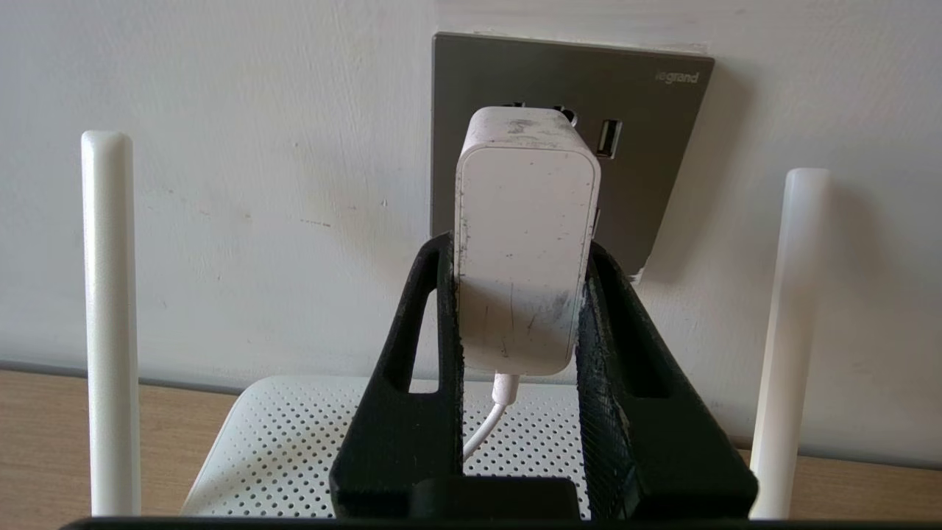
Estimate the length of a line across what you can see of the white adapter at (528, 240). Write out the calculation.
Actual size ≈ 3.0 cm
Endpoints: (455, 238), (590, 243)
Size in pixels = √((590 − 455)² + (243 − 238)²) = 135 px
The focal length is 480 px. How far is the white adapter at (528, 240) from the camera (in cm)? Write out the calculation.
Distance = focal length × actual size ÷ size in pixels = 480 × 3.0 ÷ 135 = 10.7 cm
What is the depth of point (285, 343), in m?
0.26
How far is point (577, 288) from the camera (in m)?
0.11
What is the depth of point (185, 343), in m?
0.27
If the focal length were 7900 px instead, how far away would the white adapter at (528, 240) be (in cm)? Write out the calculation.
Distance = focal length × actual size ÷ size in pixels = 7900 × 3.0 ÷ 135 = 175.6 cm
